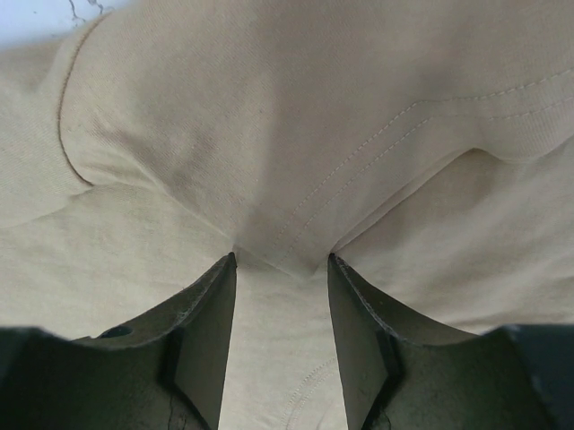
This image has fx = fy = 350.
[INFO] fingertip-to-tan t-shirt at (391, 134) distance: 68 millimetres
